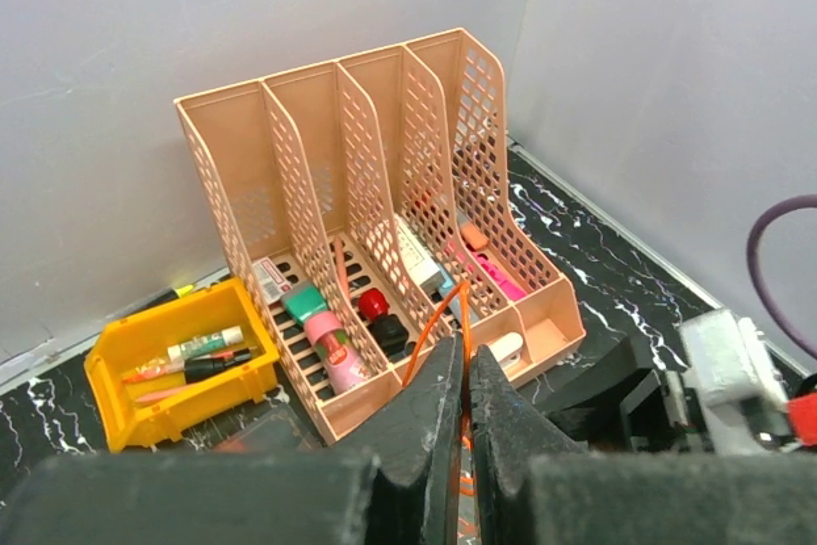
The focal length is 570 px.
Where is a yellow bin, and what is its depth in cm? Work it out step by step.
Pixel: (218, 307)
Edge pixels: (159, 306), (200, 420)
Size in the image = sqrt((200 - 159)^2 + (420 - 306)^2) = 121 px
Real size ≈ 13.1 cm
Distance from the camera = focal length * real size / size in the image = 570 * 13.1 / 121 = 61.7 cm
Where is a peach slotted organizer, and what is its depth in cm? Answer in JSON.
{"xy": [342, 143], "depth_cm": 66.6}
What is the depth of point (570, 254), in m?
0.837
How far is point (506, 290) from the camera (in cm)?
76.4
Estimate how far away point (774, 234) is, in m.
0.742
